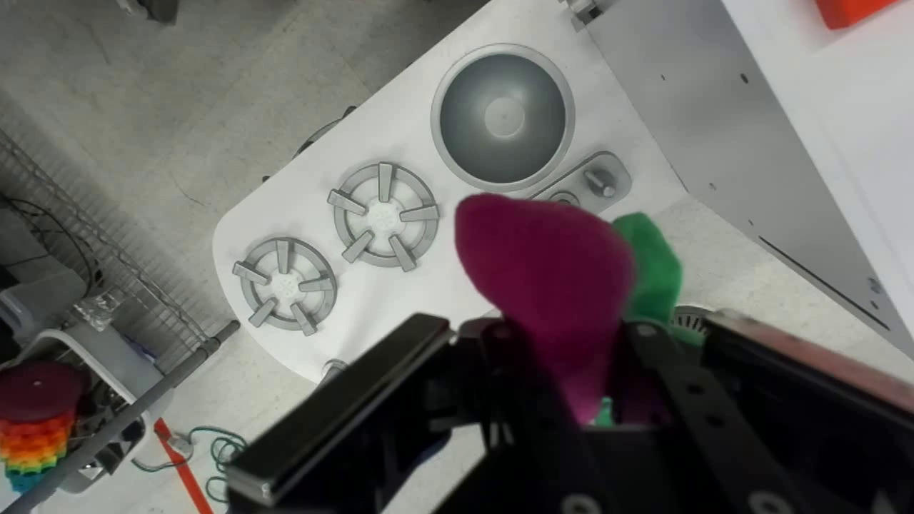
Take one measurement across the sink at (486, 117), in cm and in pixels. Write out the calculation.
True size ~ 16.1 cm
Opposite edges: (432, 117), (574, 117)
Size in the image = 574 - 432 = 142 px
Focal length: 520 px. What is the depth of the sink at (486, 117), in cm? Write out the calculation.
Distance from the camera = focal length * true size / size in the image = 520 * 16.1 / 142 = 59.0 cm
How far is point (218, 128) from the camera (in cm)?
111.7
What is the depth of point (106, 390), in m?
1.08
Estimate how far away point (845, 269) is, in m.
0.26
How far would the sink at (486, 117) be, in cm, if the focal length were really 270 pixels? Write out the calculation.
Distance from the camera = focal length * true size / size in the image = 270 * 16.1 / 142 = 30.6 cm
